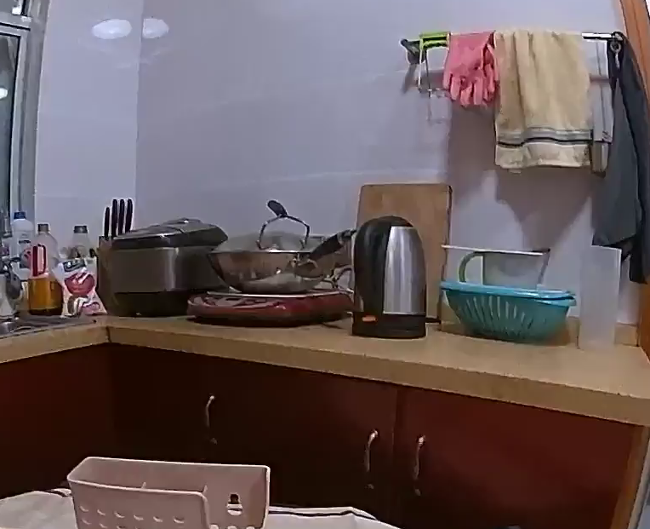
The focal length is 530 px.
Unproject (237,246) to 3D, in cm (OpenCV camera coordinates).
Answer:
(-19.7, -4.3, 118.7)

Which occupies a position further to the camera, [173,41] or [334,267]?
[173,41]

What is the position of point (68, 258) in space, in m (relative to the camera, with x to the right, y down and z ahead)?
(-0.741, -0.046, 1.405)

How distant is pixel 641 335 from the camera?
1.057 meters

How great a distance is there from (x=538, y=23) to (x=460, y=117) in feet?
1.165

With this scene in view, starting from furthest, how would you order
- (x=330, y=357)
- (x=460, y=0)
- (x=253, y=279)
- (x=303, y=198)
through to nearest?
1. (x=303, y=198)
2. (x=460, y=0)
3. (x=253, y=279)
4. (x=330, y=357)

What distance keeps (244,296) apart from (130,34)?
4.577 feet

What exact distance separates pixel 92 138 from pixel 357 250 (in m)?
1.259

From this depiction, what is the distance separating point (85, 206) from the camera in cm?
172.0

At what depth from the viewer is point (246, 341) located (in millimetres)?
932

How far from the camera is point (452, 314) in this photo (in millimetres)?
1238

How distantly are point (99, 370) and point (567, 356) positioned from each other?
0.999m

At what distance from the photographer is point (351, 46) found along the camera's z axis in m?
1.468

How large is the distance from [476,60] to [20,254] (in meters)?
1.343

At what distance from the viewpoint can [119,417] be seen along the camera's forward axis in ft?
3.725

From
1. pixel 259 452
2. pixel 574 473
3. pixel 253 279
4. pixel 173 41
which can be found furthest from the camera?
pixel 173 41

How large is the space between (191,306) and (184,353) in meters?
0.176

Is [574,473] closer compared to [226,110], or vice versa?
[574,473]

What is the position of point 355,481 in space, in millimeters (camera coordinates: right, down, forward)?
(55, 360, 822)

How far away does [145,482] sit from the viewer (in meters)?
0.455

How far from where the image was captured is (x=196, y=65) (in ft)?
5.822

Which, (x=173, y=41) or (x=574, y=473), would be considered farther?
(x=173, y=41)

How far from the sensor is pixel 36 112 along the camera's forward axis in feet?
5.076
